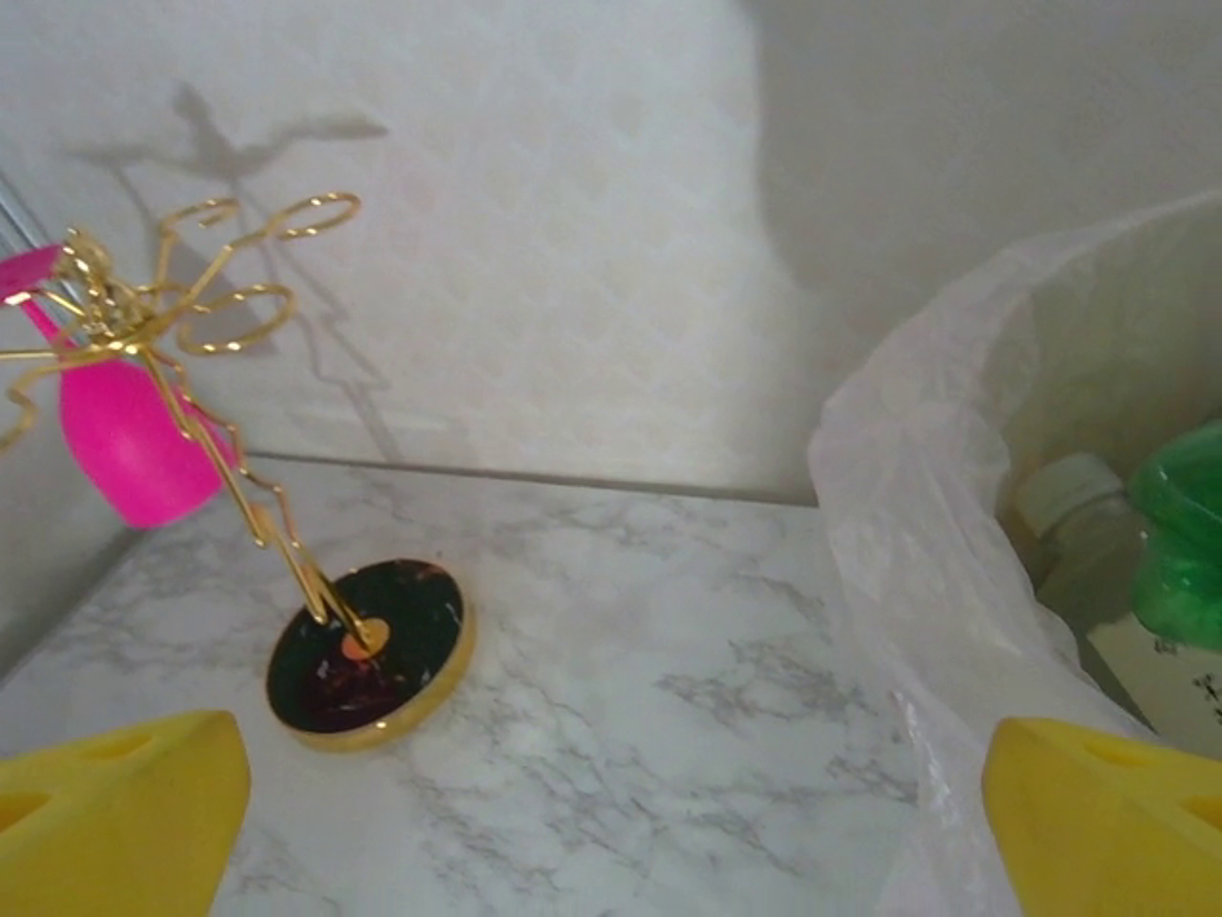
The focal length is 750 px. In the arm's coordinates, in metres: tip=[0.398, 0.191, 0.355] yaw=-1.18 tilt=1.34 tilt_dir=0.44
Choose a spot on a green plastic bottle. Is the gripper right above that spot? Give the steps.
Green plastic bottle: pixel (1177, 486)
Spot straight below the gripper: below the picture
Gap right in the picture ~ 0.114 m
Gap up in the picture ~ 0.073 m
Picture right, in the arm's axes = (cos(yaw), sin(yaw)) = (cos(-1.18), sin(-1.18)) = (0.381, -0.925)
Picture up, in the arm's axes = (-sin(yaw), cos(yaw)) = (0.925, 0.381)
Move = gap right * picture right + gap up * picture up = 0.114 * (0.381, -0.925) + 0.073 * (0.925, 0.381) = (0.111, -0.078) m
Target = tip + move = (0.398, 0.191) + (0.111, -0.078) = (0.509, 0.113) m
Length of the move = sqrt(0.111**2 + (-0.078)**2) = 0.136 m
Lined up (within 0.02 m)? 0.136 >= 0.02, so no
